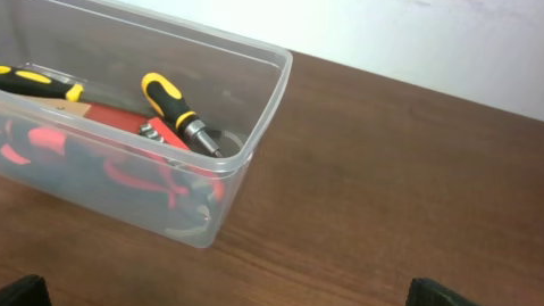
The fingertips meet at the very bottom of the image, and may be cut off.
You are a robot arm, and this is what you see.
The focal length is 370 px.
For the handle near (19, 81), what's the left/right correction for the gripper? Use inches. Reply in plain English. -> The off-center distance of the handle near (19, 81) from the gripper centerline is 8 in left.
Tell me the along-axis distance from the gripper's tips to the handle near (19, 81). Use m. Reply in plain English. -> Looking down the gripper's axis, the fingertips are behind the handle near (19, 81) by 0.30 m.
